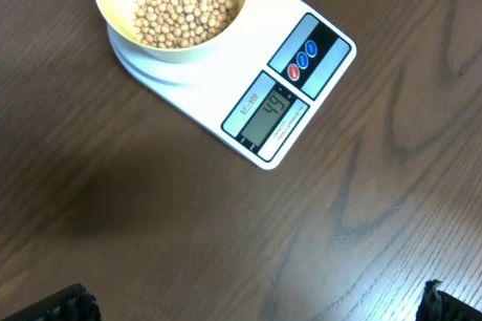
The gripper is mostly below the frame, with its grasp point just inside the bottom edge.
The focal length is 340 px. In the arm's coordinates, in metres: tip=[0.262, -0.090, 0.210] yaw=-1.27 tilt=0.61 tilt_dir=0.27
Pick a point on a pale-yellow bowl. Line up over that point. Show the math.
Pale-yellow bowl: at (174, 57)
Going straight down, the gripper lands at: (253, 262)
Error right in the picture ≈ -0.064 m
Error up in the picture ≈ 0.161 m
Picture right, in the arm's axes = (cos(yaw), sin(yaw)) = (cos(-1.27), sin(-1.27)) = (0.296, -0.955)
Picture up, in the arm's axes = (-sin(yaw), cos(yaw)) = (0.955, 0.296)
Move = error right * picture right + error up * picture up = -0.064 * (0.296, -0.955) + 0.161 * (0.955, 0.296) = (0.135, 0.109) m
Goal = tip + move = (0.262, -0.090) + (0.135, 0.109) = (0.397, 0.019) m
Length of the move = sqrt(0.135^2 + 0.109^2) = 0.174 m
Lined up to begin with (within 0.02 m)? 0.174 >= 0.02, so no
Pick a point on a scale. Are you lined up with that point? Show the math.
Scale: at (253, 90)
Going straight down, the gripper lands at: (253, 262)
Error right in the picture ≈ -0.002 m
Error up in the picture ≈ 0.155 m
Picture right, in the arm's axes = (cos(yaw), sin(yaw)) = (cos(-1.27), sin(-1.27)) = (0.296, -0.955)
Picture up, in the arm's axes = (-sin(yaw), cos(yaw)) = (0.955, 0.296)
Move = error right * picture right + error up * picture up = -0.002 * (0.296, -0.955) + 0.155 * (0.955, 0.296) = (0.147, 0.048) m
Goal = tip + move = (0.262, -0.090) + (0.147, 0.048) = (0.409, -0.042) m
Length of the move = sqrt(0.147^2 + 0.048^2) = 0.155 m
Lined up (within 0.02 m)? 0.155 >= 0.02, so no
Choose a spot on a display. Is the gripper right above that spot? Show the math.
Display: at (274, 108)
Going straight down, the gripper lands at: (253, 262)
Error right in the picture ≈ 0.017 m
Error up in the picture ≈ 0.139 m
Picture right, in the arm's axes = (cos(yaw), sin(yaw)) = (cos(-1.27), sin(-1.27)) = (0.296, -0.955)
Picture up, in the arm's axes = (-sin(yaw), cos(yaw)) = (0.955, 0.296)
Move = error right * picture right + error up * picture up = 0.017 * (0.296, -0.955) + 0.139 * (0.955, 0.296) = (0.138, 0.025) m
Goal = tip + move = (0.262, -0.090) + (0.138, 0.025) = (0.400, -0.065) m
Length of the move = sqrt(0.138^2 + 0.025^2) = 0.140 m
Lined up (within 0.02 m)? 0.140 >= 0.02, so no
